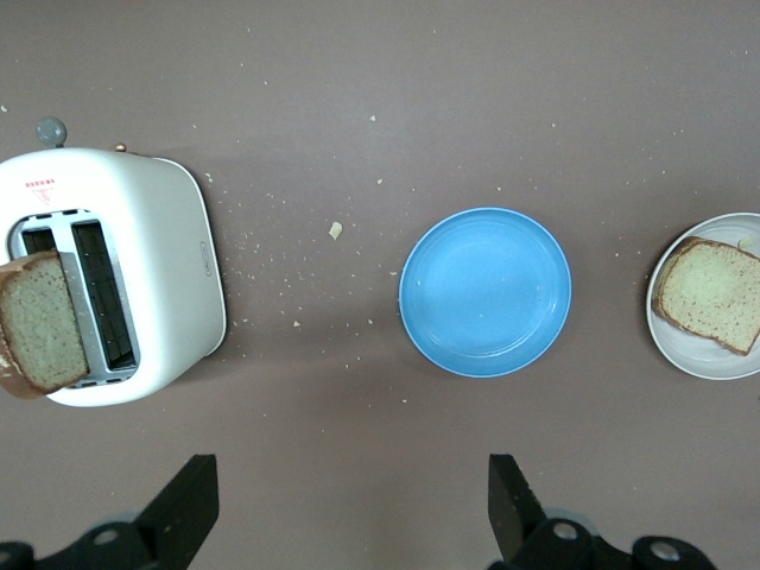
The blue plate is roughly 7.8 inches across.
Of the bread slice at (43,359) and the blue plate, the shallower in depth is the bread slice.
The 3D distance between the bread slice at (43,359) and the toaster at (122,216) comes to 4.9 inches.
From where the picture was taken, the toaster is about 14.8 inches away.
